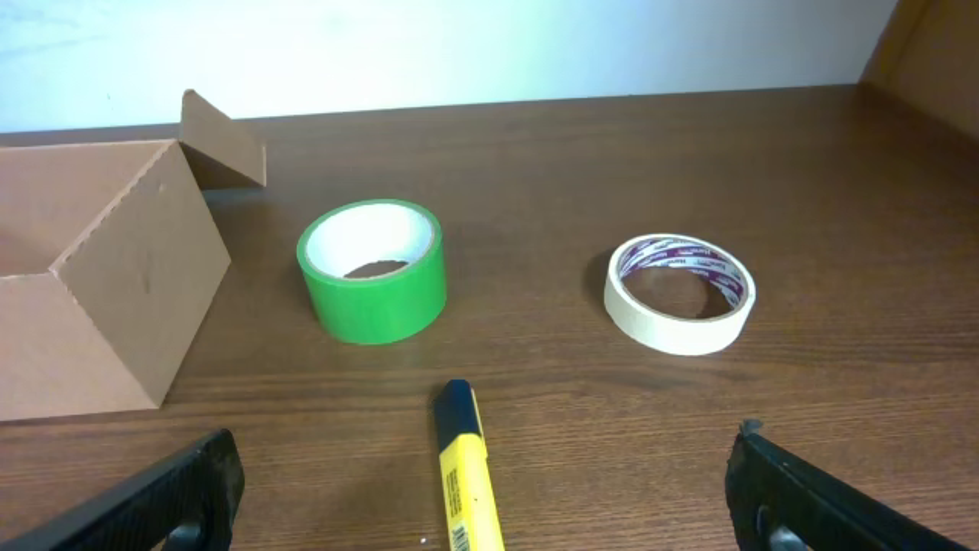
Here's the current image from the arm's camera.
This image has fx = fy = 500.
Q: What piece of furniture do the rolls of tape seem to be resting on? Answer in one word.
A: Table
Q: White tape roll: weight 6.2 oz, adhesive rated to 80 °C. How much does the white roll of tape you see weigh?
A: The white roll of tape weighs 6.2 oz.
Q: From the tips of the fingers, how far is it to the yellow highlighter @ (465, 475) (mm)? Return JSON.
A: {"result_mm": 142}
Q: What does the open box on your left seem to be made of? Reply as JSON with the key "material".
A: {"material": "cardboard"}
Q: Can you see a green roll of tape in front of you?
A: Yes, there is.
